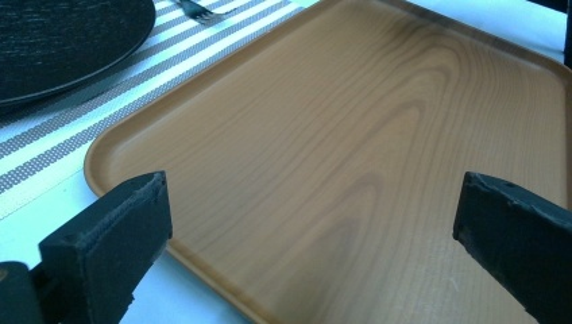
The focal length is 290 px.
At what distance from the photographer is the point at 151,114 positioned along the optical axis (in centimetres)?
18.9

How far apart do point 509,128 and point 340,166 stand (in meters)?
0.162

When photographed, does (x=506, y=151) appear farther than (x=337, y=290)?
Yes

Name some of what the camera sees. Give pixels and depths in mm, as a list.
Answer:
- plate [61,39]: 223 mm
- bare tray [350,101]: 234 mm

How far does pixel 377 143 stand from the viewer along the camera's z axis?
20.9 cm

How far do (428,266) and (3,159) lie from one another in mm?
242

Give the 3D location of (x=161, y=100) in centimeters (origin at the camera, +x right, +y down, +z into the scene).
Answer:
(-8.3, -4.1, 19.3)

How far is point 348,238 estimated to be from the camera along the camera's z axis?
6.31 inches

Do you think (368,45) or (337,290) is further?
(368,45)

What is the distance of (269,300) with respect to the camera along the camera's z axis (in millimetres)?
135

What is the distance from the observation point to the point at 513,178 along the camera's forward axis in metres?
0.207

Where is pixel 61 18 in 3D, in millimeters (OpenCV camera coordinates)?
(-185, -119, 239)

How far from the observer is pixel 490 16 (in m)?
0.387

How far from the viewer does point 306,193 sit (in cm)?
17.5

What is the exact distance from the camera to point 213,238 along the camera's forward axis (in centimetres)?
15.0

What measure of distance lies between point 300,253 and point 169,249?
0.064 metres

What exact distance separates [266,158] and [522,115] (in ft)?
0.776

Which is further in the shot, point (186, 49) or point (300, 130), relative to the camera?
point (186, 49)
